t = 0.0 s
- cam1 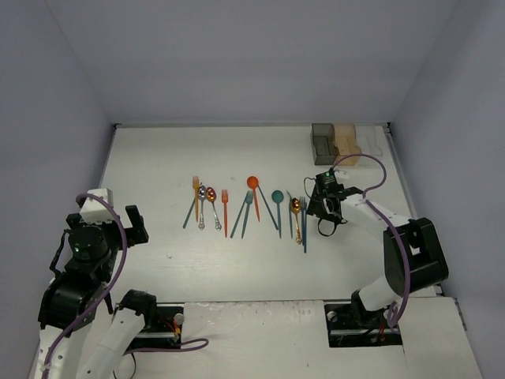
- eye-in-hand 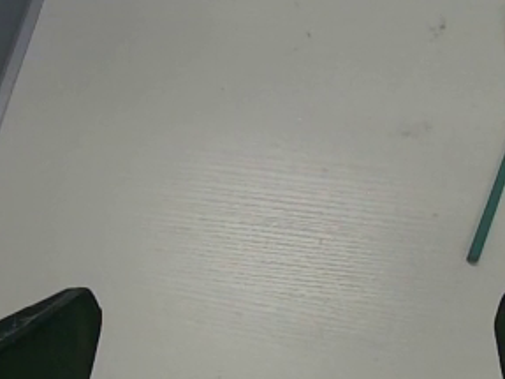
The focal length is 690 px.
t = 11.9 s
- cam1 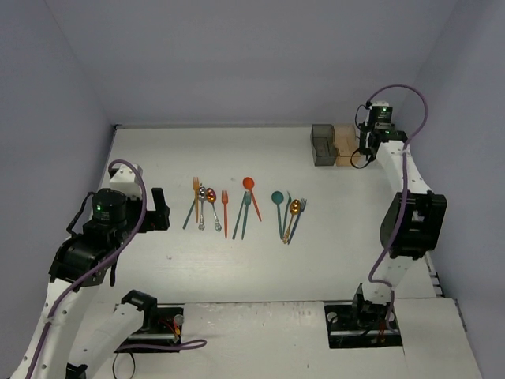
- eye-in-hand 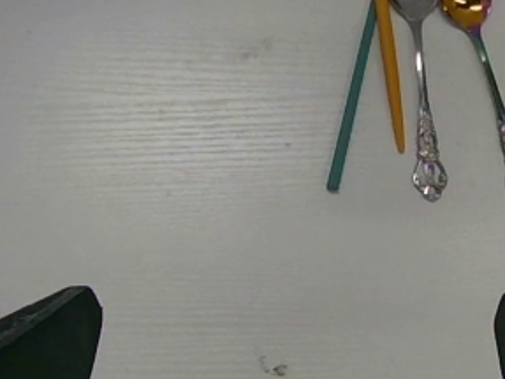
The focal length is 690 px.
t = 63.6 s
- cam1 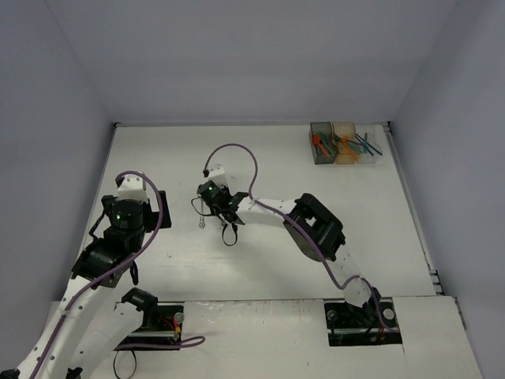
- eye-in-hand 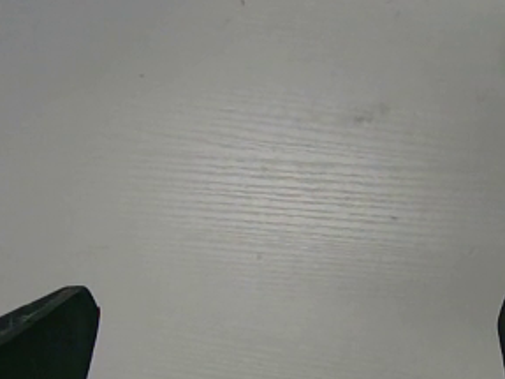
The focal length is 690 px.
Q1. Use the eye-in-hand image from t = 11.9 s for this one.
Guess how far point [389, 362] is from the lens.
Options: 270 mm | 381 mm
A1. 381 mm

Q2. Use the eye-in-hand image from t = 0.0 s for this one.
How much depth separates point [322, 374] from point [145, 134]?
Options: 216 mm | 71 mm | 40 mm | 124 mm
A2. 71 mm

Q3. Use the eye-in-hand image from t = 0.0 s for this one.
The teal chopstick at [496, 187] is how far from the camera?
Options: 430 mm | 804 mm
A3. 430 mm

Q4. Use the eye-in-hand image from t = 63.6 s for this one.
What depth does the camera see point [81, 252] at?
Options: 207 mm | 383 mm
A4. 383 mm

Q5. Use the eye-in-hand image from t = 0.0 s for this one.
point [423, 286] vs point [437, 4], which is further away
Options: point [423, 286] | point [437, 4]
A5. point [437, 4]

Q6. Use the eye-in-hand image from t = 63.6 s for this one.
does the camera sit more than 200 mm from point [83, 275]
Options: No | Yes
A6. Yes

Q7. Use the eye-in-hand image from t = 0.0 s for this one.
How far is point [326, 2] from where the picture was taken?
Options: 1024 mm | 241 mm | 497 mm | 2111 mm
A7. 497 mm

